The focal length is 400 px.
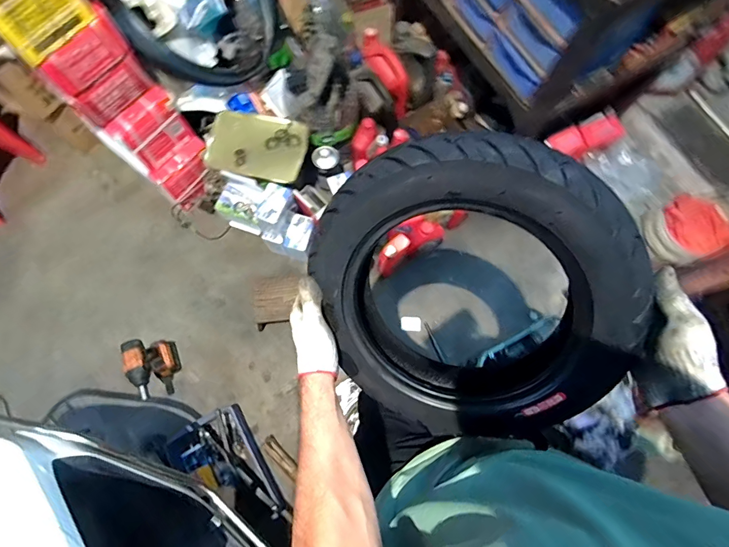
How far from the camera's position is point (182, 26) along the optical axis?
50.24 inches

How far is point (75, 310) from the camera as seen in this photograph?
1.457 m

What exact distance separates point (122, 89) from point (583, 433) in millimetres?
1667

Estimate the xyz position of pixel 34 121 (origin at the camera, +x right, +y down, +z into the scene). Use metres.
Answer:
(-1.345, -0.622, 1.612)

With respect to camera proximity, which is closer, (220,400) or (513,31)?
(513,31)

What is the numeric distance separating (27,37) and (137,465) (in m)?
0.985

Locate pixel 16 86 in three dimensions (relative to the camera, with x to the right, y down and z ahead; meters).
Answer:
(-1.315, -0.708, 1.493)

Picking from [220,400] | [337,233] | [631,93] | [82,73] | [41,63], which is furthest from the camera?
[631,93]

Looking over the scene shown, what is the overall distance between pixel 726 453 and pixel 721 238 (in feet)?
4.328

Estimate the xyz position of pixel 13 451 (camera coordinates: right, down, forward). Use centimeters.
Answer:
(-61.7, 31.4, 69.6)

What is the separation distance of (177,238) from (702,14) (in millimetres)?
1879

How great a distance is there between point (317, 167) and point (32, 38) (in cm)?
80.2

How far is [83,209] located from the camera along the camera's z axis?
1.625m

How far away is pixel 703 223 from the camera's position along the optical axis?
1.318 metres

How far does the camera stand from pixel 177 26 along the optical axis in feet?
4.119

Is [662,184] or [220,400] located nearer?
[220,400]

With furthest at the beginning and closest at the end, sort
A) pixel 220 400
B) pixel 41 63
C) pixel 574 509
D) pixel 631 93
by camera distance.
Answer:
pixel 631 93
pixel 220 400
pixel 41 63
pixel 574 509

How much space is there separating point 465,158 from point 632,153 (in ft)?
5.617

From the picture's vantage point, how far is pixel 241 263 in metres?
1.586

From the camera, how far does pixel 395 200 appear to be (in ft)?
1.393

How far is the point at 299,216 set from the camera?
1408 mm

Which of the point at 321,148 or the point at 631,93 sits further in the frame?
the point at 631,93

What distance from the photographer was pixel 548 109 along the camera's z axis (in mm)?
1195
